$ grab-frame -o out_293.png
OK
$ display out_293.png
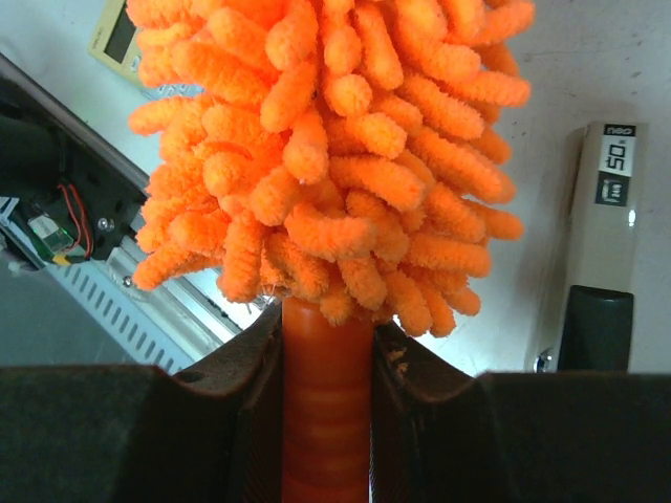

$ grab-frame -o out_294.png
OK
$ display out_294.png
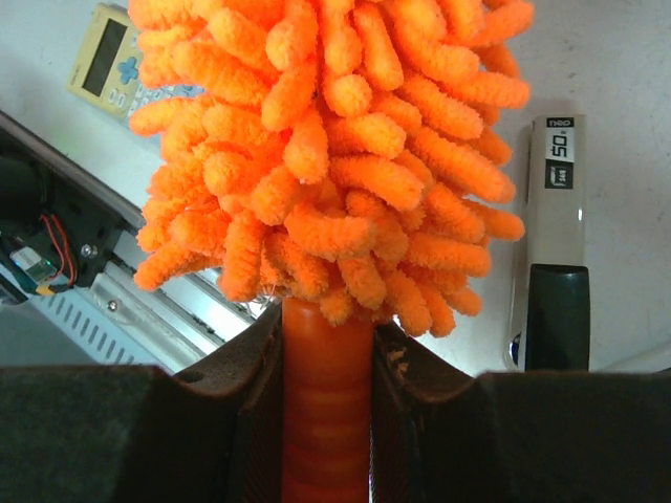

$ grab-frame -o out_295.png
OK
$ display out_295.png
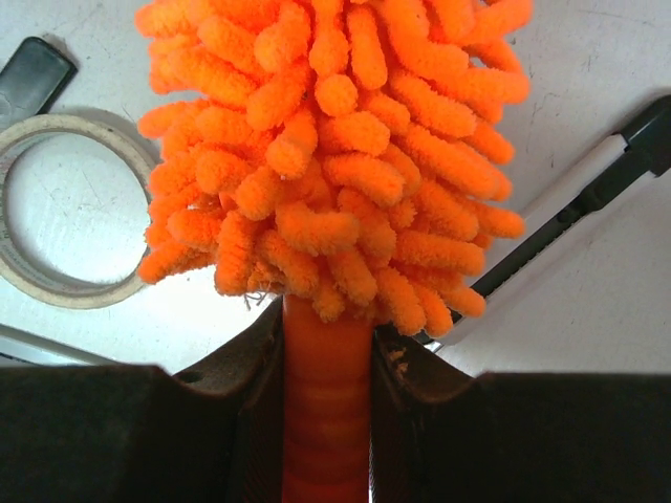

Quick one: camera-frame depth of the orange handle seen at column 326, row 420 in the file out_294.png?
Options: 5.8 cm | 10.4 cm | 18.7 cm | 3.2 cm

10.4 cm

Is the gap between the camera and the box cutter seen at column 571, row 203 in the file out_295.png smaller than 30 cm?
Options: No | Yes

Yes

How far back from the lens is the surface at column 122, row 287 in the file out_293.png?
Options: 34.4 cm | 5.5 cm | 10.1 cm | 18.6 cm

34.4 cm

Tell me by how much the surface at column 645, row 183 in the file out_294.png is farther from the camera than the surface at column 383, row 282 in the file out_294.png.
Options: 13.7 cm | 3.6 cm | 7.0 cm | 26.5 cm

13.7 cm

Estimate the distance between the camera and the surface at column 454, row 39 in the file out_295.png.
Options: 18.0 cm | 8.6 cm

8.6 cm

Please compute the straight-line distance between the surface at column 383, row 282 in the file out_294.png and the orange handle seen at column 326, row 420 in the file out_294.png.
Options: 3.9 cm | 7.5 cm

3.9 cm

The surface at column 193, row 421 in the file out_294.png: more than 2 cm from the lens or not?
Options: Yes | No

Yes

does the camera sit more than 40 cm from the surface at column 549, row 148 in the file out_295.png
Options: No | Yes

No

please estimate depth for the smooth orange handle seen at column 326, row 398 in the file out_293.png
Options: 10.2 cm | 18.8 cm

10.2 cm

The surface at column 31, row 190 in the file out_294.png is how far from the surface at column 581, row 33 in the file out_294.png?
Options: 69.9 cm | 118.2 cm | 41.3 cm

41.3 cm

